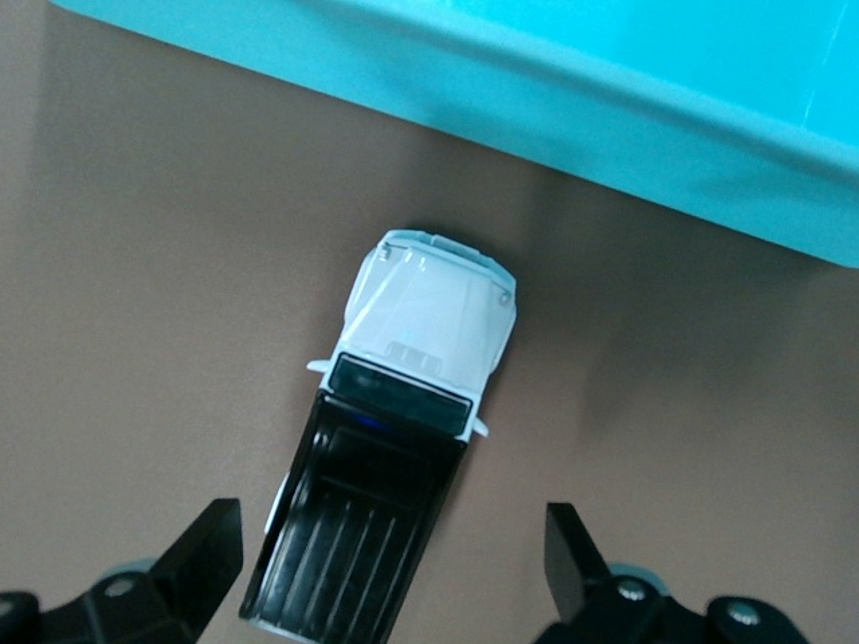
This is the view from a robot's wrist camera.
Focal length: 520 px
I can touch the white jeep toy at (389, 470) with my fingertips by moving 0.2cm to the left, 1.8cm up and 0.9cm back.
